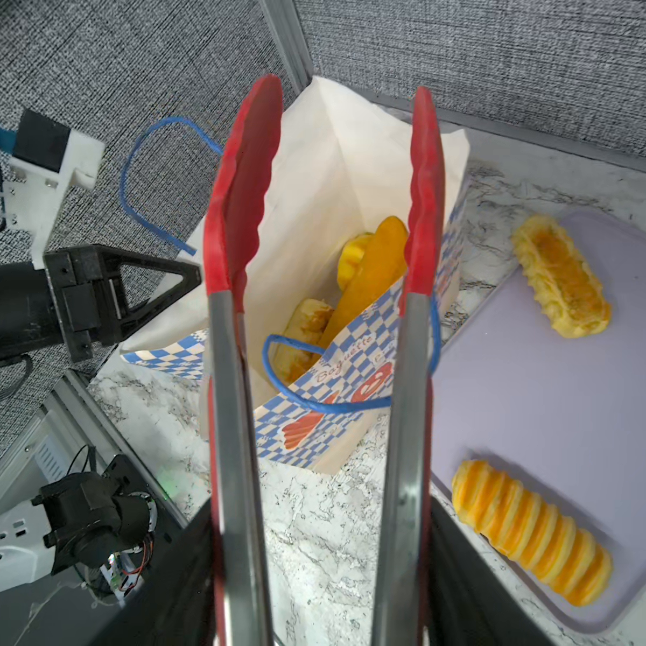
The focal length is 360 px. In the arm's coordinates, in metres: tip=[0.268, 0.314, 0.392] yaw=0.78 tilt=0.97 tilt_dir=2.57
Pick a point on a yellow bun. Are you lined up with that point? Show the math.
Yellow bun: pixel (352, 257)
Spot straight below the gripper: (418, 506)
Gap right in the picture ≈ -0.040 m
Gap up in the picture ≈ 0.254 m
Picture right, in the arm's axes = (cos(yaw), sin(yaw)) = (cos(0.78), sin(0.78)) = (0.711, 0.703)
Picture up, in the arm's axes = (-sin(yaw), cos(yaw)) = (-0.703, 0.711)
Move = gap right × picture right + gap up × picture up = -0.040 × (0.711, 0.703) + 0.254 × (-0.703, 0.711) = (-0.207, 0.152) m
Goal = tip + move = (0.268, 0.314) + (-0.207, 0.152) = (0.061, 0.466) m
Length of the move = √((-0.207)² + 0.152²) = 0.257 m
Lined up (within 0.02 m)? 0.257 ≥ 0.02, so no
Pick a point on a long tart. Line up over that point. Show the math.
Long tart: pixel (559, 278)
Spot straight below the gripper: (418, 506)
Gap right in the picture ≈ 0.189 m
Gap up in the picture ≈ 0.218 m
Picture right, in the arm's axes = (cos(yaw), sin(yaw)) = (cos(0.78), sin(0.78)) = (0.711, 0.703)
Picture up, in the arm's axes = (-sin(yaw), cos(yaw)) = (-0.703, 0.711)
Move = gap right × picture right + gap up × picture up = 0.189 × (0.711, 0.703) + 0.218 × (-0.703, 0.711) = (-0.019, 0.288) m
Goal = tip + move = (0.268, 0.314) + (-0.019, 0.288) = (0.249, 0.602) m
Length of the move = √((-0.019)² + 0.288²) = 0.289 m
Lined up before moving (within 0.02 m)? 0.289 ≥ 0.02, so no
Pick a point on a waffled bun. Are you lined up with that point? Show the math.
Waffled bun: pixel (308, 324)
Spot straight below the gripper: (418, 506)
Gap right in the picture ≈ -0.091 m
Gap up in the picture ≈ 0.173 m
Picture right, in the arm's axes = (cos(yaw), sin(yaw)) = (cos(0.78), sin(0.78)) = (0.711, 0.703)
Picture up, in the arm's axes = (-sin(yaw), cos(yaw)) = (-0.703, 0.711)
Move = gap right × picture right + gap up × picture up = -0.091 × (0.711, 0.703) + 0.173 × (-0.703, 0.711) = (-0.186, 0.059) m
Goal = tip + move = (0.268, 0.314) + (-0.186, 0.059) = (0.082, 0.373) m
Length of the move = √((-0.186)² + 0.059²) = 0.195 m
Lined up (within 0.02 m)? 0.195 ≥ 0.02, so no
